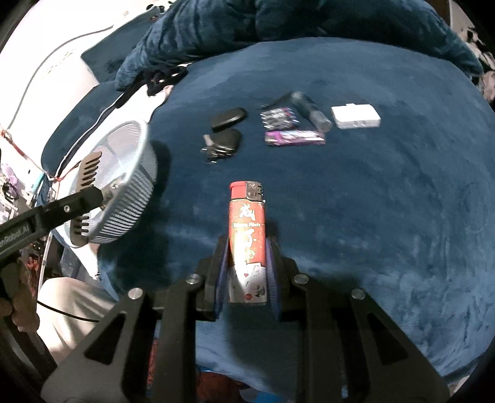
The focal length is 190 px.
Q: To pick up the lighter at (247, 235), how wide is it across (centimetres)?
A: 2.3
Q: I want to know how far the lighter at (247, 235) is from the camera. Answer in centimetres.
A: 12.0
